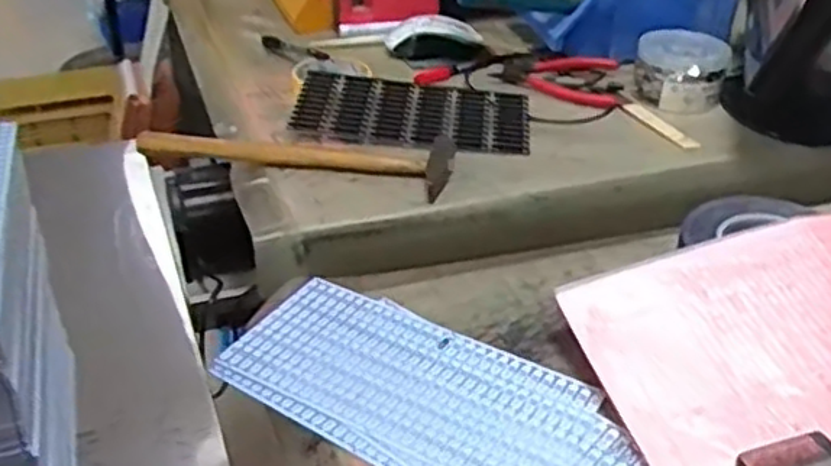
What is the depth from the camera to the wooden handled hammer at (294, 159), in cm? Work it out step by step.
Edge pixels: (139, 150), (455, 154)
Real span across the view ≈ 30.4 cm
Apparent span = √((455 − 139)² + (154 − 150)²) = 316 px
Focal length ≈ 860 px
Depth = focal length × real span ÷ apparent span = 860 × 30.4 ÷ 316 = 82.7 cm
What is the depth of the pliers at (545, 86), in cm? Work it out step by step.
Edge pixels: (503, 68), (617, 68)
Real span across the view ≈ 12.9 cm
Apparent span = 617 − 503 = 114 px
Depth = focal length × real span ÷ apparent span = 860 × 12.9 ÷ 114 = 97.3 cm
